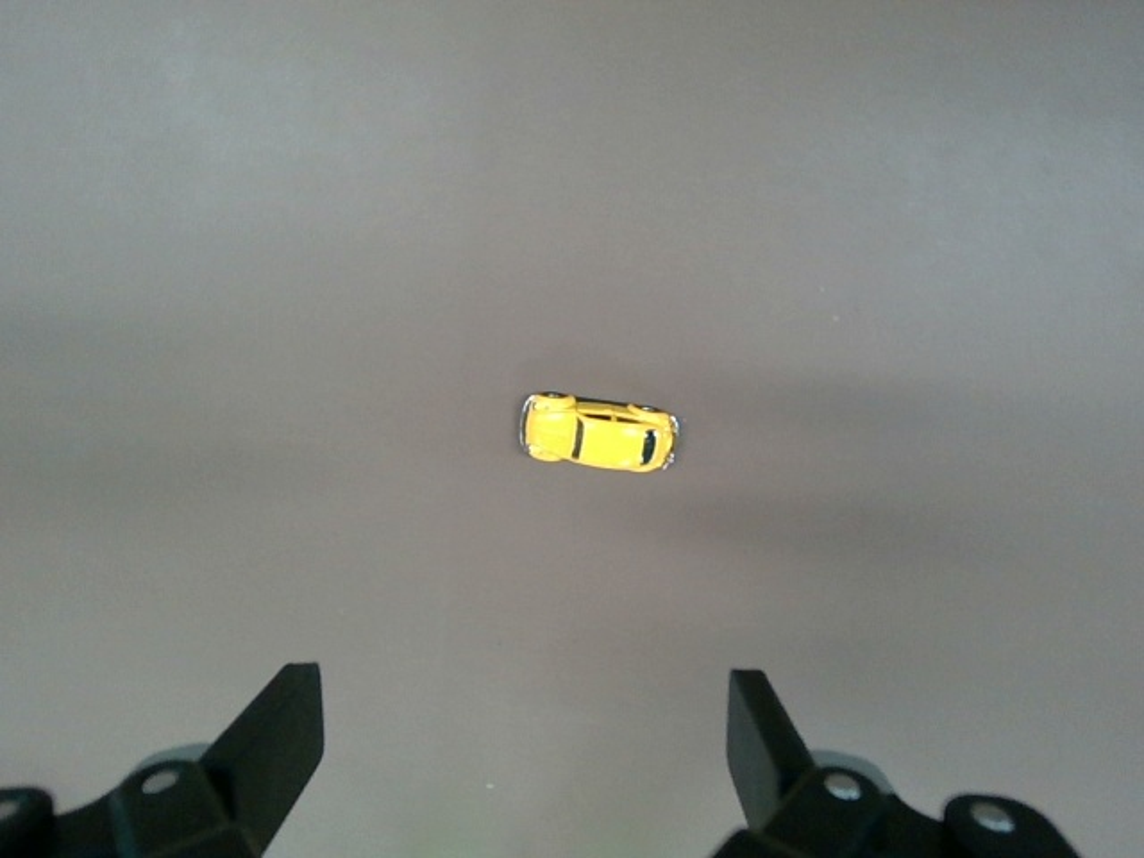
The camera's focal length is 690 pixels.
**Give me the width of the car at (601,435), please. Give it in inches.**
Roughly 1.9 inches

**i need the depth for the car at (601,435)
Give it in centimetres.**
Roughly 47.4 centimetres

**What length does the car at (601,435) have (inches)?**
Roughly 4.4 inches

